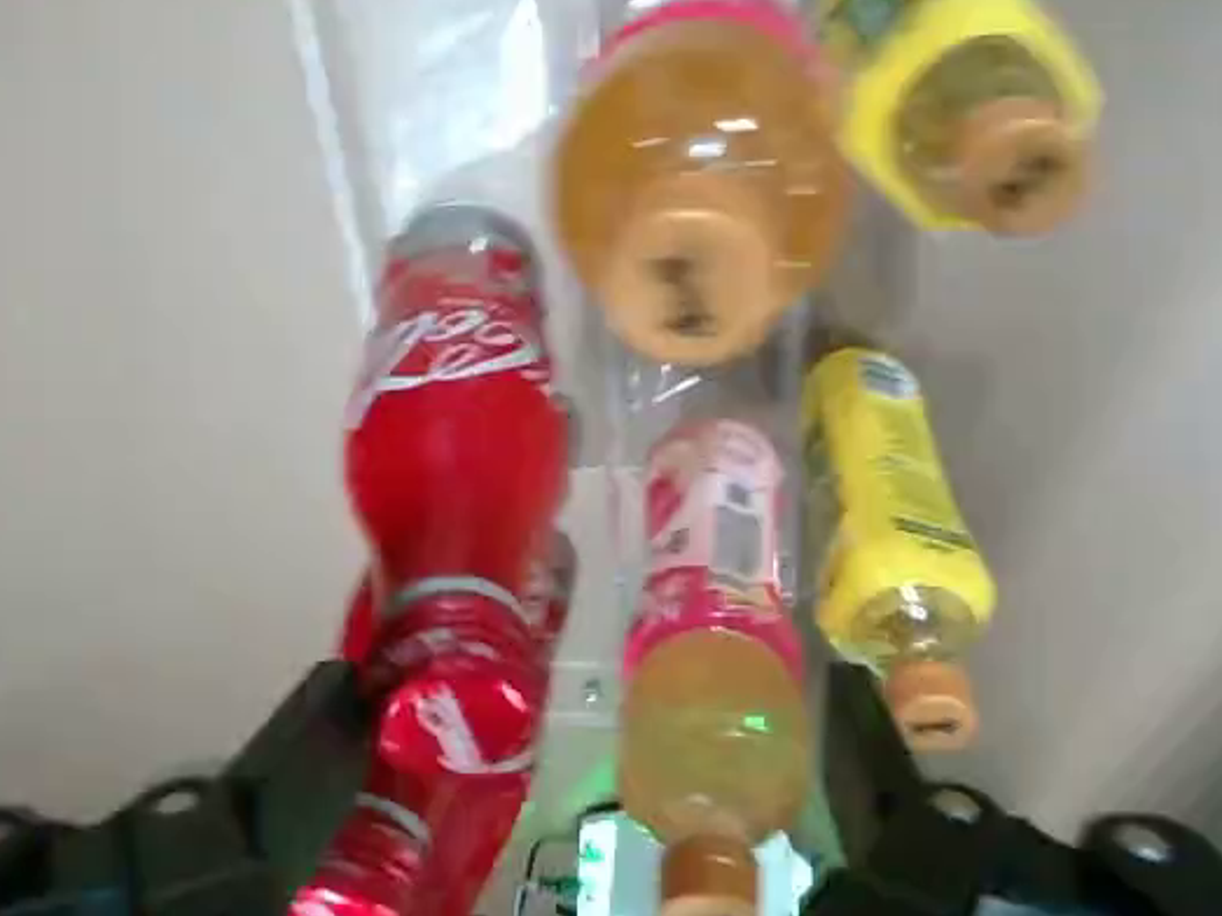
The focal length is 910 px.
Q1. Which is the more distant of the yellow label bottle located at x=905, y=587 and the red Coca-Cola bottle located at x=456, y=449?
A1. The yellow label bottle

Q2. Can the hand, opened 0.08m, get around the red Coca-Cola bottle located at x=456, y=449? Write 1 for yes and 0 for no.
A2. 1

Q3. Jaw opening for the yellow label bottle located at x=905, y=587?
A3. 0.058m

